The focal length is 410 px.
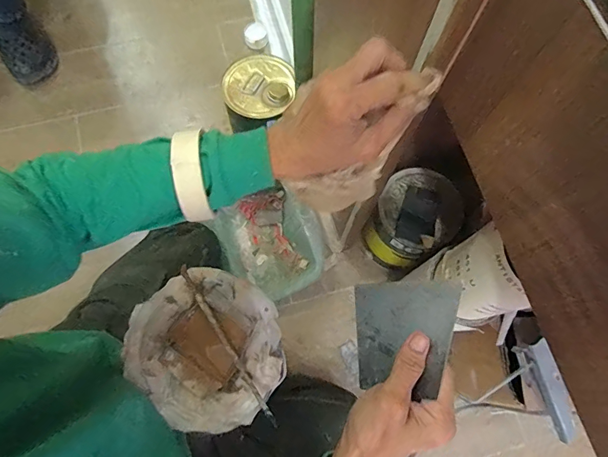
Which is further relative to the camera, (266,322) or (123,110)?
(123,110)

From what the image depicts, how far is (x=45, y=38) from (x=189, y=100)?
0.385 metres

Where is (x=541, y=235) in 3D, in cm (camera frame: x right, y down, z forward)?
(17.9, 0.6, 30.9)

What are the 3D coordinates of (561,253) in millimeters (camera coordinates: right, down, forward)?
(184, 18, 293)

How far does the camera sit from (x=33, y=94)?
108.2 centimetres

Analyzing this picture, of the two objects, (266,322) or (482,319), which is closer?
(266,322)

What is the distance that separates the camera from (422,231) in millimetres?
751

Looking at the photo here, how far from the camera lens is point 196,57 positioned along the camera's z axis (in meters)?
1.117

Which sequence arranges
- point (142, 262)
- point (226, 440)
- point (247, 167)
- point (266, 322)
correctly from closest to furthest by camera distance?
point (247, 167), point (266, 322), point (226, 440), point (142, 262)

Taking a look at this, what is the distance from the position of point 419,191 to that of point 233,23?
0.742m

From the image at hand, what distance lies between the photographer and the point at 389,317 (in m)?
0.381

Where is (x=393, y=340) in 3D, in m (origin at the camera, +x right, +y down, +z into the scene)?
(0.081, 0.101, 0.369)

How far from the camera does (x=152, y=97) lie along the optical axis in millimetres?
1082

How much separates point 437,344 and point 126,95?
102.2cm

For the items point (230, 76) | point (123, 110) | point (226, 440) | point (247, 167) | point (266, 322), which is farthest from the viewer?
point (123, 110)

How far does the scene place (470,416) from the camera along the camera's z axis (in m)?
0.858

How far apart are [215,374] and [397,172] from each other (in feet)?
1.741

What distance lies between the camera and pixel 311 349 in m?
0.882

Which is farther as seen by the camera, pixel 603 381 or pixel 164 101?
pixel 164 101

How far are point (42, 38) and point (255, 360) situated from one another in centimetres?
105.0

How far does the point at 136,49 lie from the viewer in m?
1.136

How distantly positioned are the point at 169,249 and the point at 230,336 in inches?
14.12

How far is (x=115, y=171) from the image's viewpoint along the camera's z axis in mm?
354
